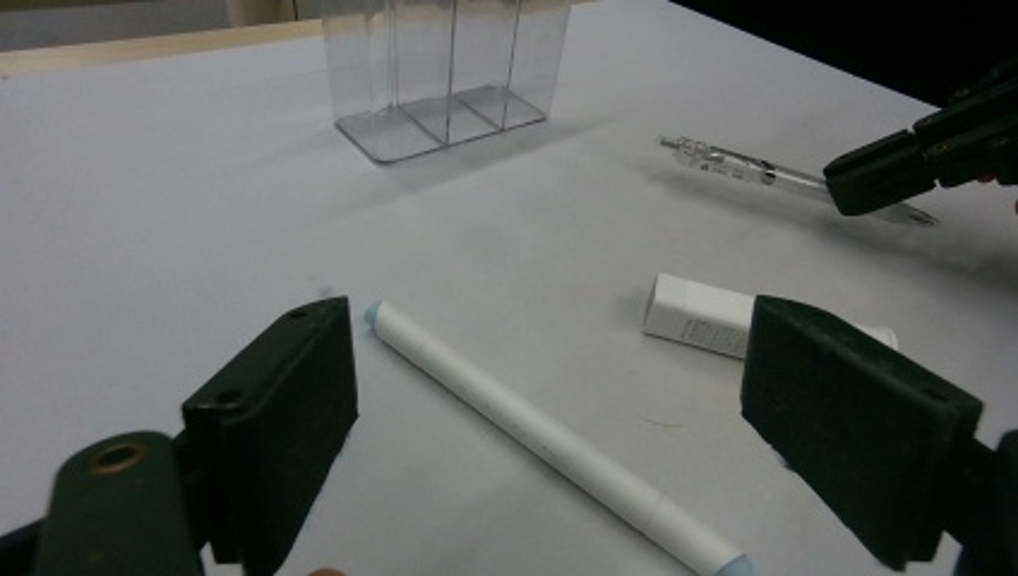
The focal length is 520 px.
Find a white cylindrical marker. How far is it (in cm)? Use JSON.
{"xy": [673, 529], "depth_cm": 14.6}
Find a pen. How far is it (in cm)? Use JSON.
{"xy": [704, 157], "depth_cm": 30.1}
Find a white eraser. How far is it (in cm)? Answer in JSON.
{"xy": [697, 315], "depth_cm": 19.9}
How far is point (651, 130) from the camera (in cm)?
35.2
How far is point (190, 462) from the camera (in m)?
0.06
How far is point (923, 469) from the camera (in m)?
0.06
